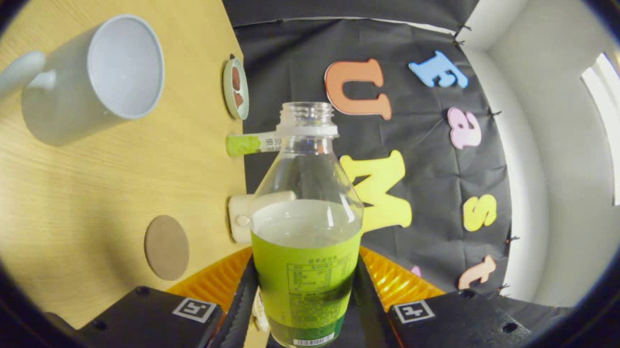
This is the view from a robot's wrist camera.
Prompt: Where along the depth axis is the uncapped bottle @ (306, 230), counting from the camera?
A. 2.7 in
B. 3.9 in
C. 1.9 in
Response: B.

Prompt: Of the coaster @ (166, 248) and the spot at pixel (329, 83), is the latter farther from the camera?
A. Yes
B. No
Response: A.

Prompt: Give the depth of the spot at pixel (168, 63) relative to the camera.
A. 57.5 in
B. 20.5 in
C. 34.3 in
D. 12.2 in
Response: D.

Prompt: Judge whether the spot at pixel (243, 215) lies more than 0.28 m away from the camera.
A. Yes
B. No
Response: A.

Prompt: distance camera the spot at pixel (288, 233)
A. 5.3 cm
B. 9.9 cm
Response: B.

